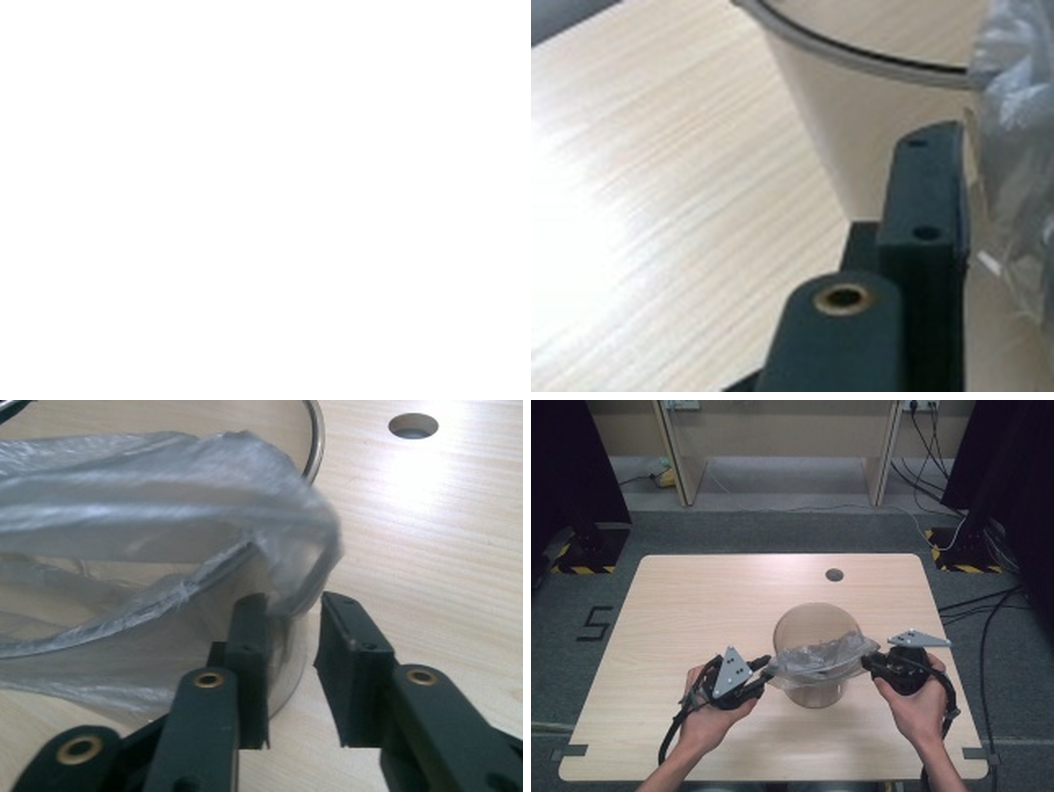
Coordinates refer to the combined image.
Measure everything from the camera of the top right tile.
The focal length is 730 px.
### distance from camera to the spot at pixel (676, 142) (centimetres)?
approx. 39.4cm

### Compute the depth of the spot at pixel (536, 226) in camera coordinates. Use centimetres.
approx. 37.8cm

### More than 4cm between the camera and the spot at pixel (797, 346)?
yes

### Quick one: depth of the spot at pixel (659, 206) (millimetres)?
approx. 362mm

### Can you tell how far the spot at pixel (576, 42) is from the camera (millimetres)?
approx. 508mm

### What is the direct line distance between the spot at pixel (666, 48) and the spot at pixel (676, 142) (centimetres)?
approx. 9.9cm

